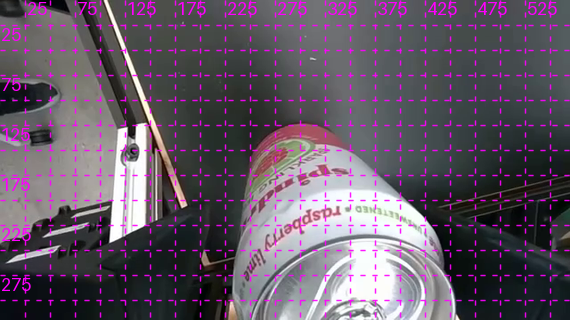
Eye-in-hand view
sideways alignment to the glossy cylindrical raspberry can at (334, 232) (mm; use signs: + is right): 2
